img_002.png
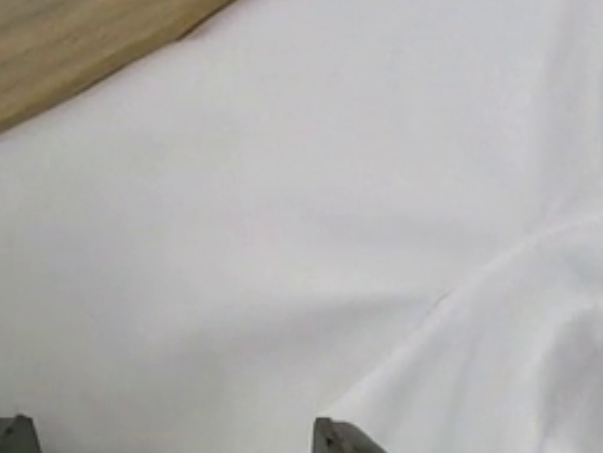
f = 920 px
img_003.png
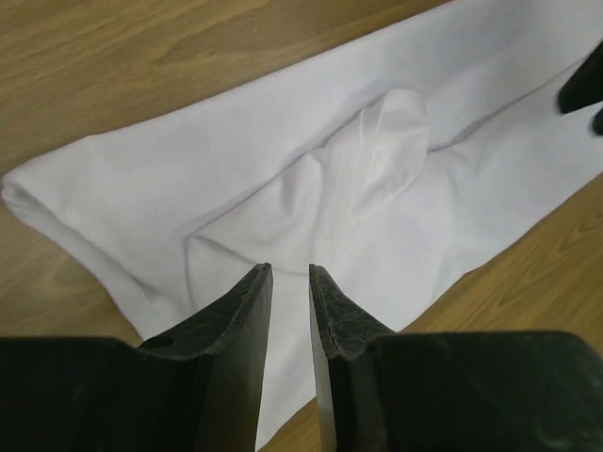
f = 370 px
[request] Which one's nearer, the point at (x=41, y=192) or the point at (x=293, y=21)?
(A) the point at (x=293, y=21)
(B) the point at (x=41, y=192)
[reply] B
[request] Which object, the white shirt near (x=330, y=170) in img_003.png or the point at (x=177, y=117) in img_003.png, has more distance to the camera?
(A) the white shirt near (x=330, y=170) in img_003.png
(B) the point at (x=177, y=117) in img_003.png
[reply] A
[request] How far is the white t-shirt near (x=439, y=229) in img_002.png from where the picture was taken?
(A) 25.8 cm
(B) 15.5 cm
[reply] A
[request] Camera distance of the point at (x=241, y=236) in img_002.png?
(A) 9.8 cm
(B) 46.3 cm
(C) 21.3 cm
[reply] C
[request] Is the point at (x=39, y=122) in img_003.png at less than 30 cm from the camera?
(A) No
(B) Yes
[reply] B
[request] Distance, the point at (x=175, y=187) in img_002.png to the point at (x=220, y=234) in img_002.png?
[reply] 1.6 cm
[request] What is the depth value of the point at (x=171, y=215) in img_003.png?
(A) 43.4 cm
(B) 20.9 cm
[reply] B
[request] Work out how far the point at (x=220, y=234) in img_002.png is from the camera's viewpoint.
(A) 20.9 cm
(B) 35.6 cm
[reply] A
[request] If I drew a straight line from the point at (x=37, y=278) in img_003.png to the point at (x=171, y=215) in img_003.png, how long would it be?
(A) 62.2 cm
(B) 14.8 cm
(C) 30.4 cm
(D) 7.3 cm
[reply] D
